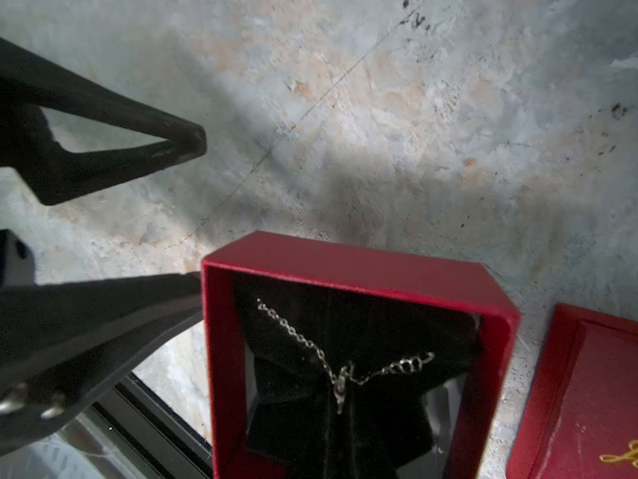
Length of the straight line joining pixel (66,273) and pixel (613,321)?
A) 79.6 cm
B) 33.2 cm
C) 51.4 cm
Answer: B
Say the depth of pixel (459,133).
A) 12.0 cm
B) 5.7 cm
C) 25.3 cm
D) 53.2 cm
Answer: A
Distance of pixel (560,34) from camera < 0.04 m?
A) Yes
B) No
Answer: B
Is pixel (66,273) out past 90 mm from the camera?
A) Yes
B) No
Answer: A
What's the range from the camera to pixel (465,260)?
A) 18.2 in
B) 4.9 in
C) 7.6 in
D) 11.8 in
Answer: B
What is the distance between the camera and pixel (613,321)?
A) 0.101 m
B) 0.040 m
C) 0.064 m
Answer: A
